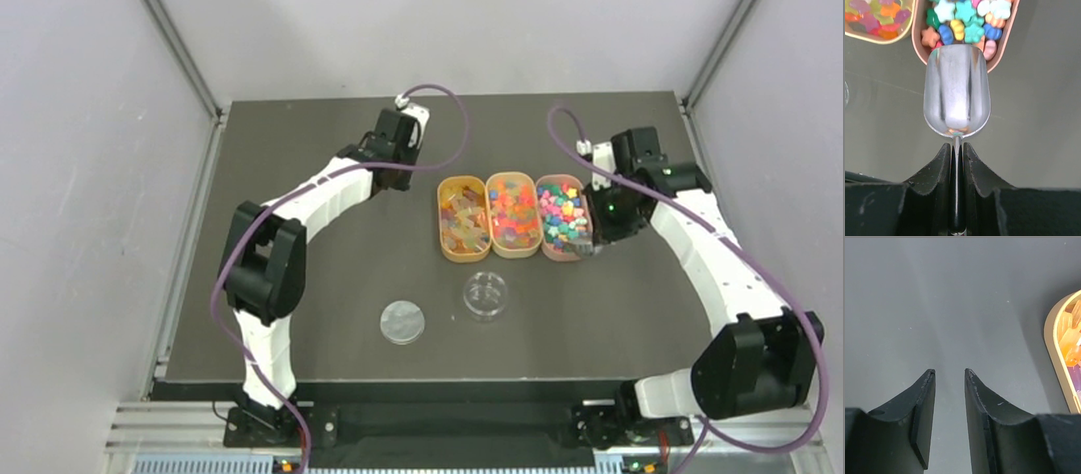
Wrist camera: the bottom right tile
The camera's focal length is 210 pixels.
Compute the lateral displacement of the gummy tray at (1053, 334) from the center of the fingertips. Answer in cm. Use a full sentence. Centering the tool tip on the gummy tray at (1053, 334) calls for a sideways translation of 8.7 centimetres right.
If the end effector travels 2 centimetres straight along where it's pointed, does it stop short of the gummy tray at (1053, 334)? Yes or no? yes
